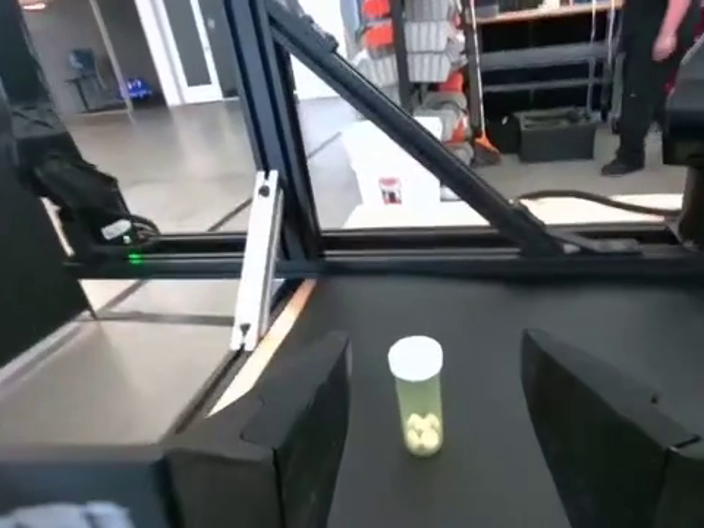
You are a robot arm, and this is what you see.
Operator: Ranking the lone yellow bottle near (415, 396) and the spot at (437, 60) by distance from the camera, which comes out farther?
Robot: The spot at (437, 60)
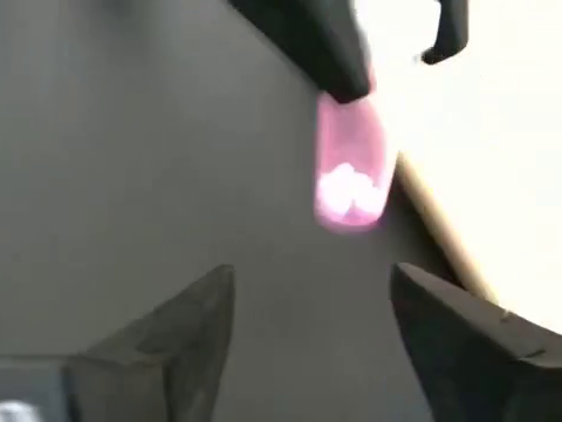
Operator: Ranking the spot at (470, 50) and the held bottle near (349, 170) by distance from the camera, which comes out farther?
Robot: The spot at (470, 50)
